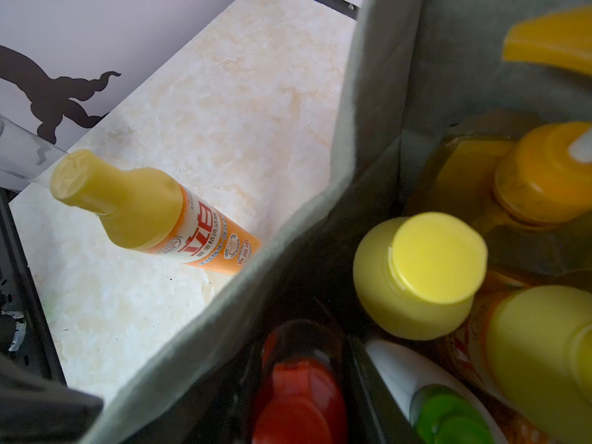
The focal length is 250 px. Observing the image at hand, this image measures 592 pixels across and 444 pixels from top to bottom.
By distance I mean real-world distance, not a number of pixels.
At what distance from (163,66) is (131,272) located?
40.6 centimetres

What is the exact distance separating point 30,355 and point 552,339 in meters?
0.566

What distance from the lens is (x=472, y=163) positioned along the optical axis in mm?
132

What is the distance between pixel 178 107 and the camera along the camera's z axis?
0.476 meters

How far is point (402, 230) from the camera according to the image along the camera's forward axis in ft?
0.275

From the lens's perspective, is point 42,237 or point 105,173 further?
point 42,237

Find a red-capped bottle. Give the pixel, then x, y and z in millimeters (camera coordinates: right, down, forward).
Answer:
(298,392), at (1, 40, 64)

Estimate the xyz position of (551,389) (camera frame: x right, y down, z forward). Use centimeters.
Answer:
(9.4, 5.7, 9.0)

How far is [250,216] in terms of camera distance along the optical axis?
0.369 m

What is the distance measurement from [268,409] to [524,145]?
133mm

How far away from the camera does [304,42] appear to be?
45.3 centimetres

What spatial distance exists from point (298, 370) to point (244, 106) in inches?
17.50

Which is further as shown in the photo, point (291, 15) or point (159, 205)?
point (291, 15)

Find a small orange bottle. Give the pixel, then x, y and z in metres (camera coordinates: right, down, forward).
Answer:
(171, 219), at (-0.082, -0.002, 0.166)

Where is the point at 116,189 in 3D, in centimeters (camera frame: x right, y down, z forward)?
(-9.9, -1.7, 14.0)

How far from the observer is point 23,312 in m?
0.396

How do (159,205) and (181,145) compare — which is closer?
(159,205)

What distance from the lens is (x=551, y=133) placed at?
9.4 cm

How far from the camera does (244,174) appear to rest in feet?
1.293
